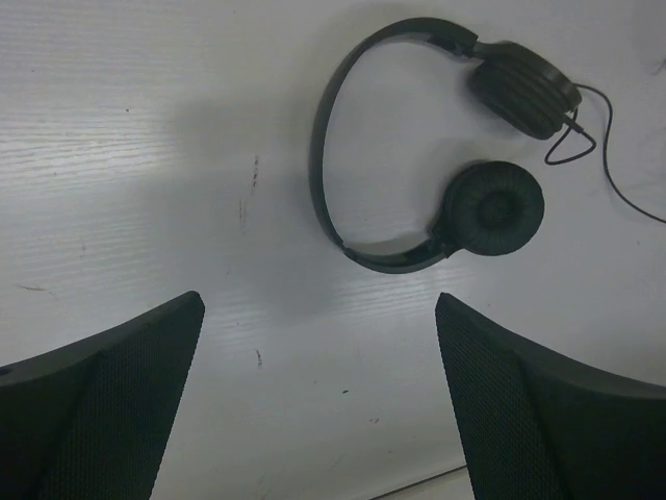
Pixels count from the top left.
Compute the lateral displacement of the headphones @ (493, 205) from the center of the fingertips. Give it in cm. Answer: About 11.8 cm right, I think.
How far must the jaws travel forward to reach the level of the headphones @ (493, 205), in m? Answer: It's 0.128 m.
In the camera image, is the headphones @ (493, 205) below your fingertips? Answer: No.
